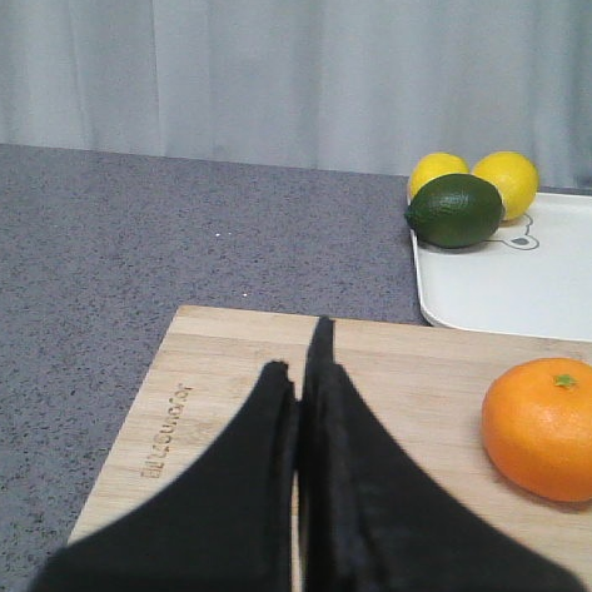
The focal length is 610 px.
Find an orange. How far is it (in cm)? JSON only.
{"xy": [557, 419], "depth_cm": 29.7}
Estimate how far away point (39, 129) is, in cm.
72.3
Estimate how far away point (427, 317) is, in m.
0.455
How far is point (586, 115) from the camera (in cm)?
67.1
